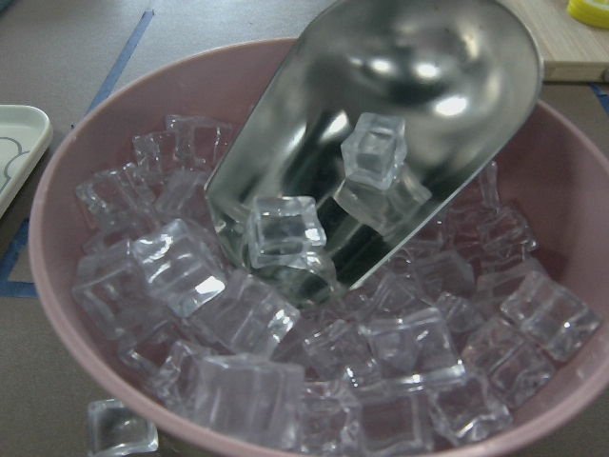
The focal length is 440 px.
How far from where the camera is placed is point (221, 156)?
0.715ft

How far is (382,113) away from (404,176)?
0.03 meters

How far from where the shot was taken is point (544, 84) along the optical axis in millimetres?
360

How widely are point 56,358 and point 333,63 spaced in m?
0.19

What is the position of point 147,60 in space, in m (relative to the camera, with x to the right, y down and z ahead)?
(-0.139, -0.150, 0.389)

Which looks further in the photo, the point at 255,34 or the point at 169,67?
the point at 255,34

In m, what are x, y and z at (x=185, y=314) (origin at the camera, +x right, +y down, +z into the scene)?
(-0.040, 0.028, 0.150)

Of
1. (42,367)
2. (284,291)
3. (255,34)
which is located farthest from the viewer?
(255,34)

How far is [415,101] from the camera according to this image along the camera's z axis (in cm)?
18.5

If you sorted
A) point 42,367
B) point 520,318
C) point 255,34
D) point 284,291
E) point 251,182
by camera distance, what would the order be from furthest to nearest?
point 255,34 > point 42,367 > point 251,182 > point 284,291 > point 520,318

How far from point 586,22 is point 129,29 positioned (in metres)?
0.42

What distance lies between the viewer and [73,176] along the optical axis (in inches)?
6.58

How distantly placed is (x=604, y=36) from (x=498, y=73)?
28.3 cm

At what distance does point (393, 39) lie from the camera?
0.617ft

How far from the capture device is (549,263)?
183 millimetres

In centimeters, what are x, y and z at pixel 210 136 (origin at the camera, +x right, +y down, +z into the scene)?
(-4.6, -4.7, 21.8)

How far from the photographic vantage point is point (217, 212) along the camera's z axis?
0.620 ft

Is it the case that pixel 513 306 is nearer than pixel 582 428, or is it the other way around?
pixel 513 306

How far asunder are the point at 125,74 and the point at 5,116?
0.320 feet

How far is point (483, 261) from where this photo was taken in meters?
0.20

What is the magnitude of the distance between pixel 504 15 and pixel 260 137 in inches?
4.36

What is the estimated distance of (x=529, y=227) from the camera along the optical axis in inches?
7.71

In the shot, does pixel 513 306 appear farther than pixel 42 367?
No
